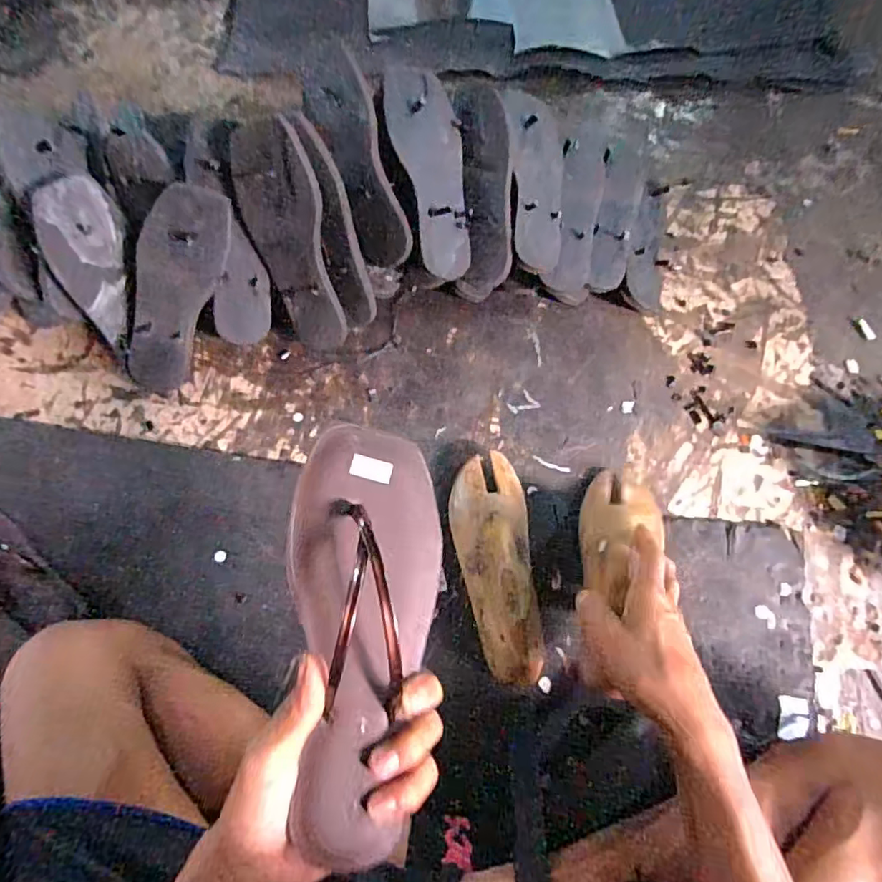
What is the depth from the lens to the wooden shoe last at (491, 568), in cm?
54.7
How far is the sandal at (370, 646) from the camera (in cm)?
30.9
